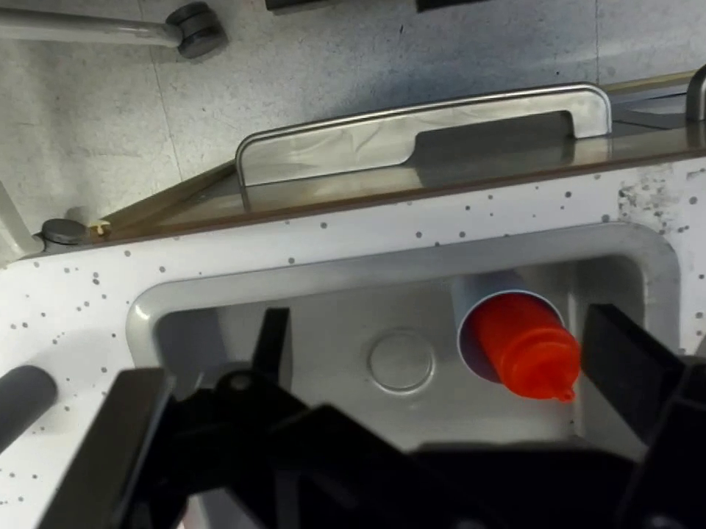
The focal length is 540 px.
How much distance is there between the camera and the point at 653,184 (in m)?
0.219

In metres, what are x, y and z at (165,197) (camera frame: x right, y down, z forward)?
(-0.115, -0.041, 0.330)

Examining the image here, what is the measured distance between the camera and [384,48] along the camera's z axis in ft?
2.404

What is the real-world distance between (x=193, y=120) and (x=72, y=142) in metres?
0.194

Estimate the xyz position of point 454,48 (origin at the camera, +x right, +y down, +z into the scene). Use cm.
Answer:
(13.6, -29.1, 72.5)

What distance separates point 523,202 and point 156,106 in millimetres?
692

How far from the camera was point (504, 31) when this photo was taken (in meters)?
0.713

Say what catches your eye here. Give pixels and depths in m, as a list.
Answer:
- metal sink (393, 267): 0.239 m
- blue cup (484, 283): 0.255 m
- red bottle (532, 345): 0.217 m

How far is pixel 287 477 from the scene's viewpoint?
0.093 meters

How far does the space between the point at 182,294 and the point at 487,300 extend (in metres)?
0.143

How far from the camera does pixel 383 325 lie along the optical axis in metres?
0.322

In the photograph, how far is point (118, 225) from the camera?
27.0 cm

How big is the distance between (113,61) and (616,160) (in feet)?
2.452

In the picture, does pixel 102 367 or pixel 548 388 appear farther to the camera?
pixel 102 367

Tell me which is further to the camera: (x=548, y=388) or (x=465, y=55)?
(x=465, y=55)

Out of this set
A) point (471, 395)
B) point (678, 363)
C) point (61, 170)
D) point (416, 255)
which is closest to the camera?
point (678, 363)

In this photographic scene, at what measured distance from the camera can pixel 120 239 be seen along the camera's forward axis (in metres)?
0.256

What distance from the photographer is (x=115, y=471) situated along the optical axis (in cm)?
8.7
